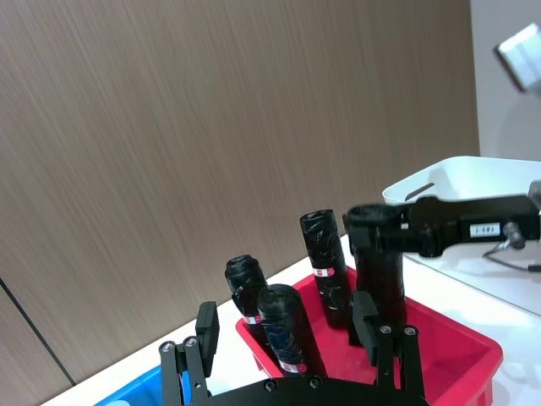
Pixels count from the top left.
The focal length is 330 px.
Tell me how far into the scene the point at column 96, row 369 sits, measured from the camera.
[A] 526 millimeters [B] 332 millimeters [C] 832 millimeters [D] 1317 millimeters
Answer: [A] 526 millimeters
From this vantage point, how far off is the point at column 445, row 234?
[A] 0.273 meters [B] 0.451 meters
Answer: [A] 0.273 meters
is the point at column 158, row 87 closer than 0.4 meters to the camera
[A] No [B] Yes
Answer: [A] No
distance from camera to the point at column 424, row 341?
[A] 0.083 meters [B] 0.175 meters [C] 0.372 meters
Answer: [C] 0.372 meters
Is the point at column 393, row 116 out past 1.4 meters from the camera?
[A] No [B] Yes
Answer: [A] No
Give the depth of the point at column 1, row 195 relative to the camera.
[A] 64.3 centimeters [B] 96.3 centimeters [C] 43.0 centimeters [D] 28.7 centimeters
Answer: [C] 43.0 centimeters
